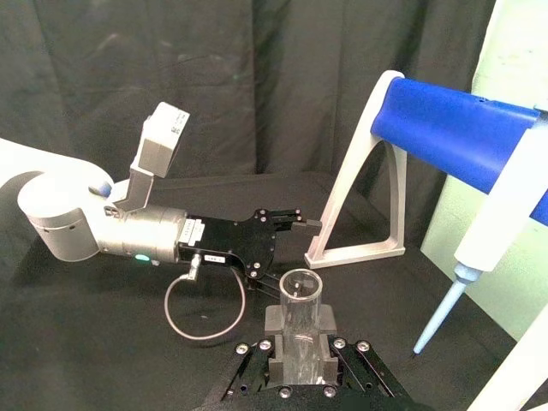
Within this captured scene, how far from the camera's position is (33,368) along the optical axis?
1.109 ft

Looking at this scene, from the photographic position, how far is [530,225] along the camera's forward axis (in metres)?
0.67

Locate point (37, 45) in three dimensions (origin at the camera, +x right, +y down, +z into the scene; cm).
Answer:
(-42.6, -29.0, 60.3)

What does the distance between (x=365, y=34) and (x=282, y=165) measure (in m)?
0.33

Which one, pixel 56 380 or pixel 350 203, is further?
pixel 350 203

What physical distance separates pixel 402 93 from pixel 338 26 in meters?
0.39

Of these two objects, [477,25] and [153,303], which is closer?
[153,303]

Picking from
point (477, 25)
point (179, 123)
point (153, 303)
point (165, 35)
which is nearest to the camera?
point (179, 123)

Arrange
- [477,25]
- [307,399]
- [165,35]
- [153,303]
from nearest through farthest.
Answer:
[307,399], [153,303], [165,35], [477,25]

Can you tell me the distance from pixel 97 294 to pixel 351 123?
0.62 meters

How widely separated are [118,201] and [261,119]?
1.654ft

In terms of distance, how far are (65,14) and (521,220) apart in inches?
28.80

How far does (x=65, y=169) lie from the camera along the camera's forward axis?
34.9 cm

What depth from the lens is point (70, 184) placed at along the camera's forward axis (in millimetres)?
325

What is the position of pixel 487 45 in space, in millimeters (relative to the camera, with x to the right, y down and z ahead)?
(458, -343, 714)

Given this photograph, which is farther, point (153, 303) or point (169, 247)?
point (153, 303)

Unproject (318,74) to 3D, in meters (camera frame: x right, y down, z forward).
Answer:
(0.098, -0.284, 0.722)

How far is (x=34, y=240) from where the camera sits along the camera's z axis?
0.52 metres

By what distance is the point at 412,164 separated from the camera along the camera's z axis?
828 millimetres

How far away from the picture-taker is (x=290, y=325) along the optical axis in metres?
0.14

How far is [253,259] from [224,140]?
473 millimetres

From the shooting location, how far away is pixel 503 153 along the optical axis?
0.857 feet

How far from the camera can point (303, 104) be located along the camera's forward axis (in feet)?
2.47
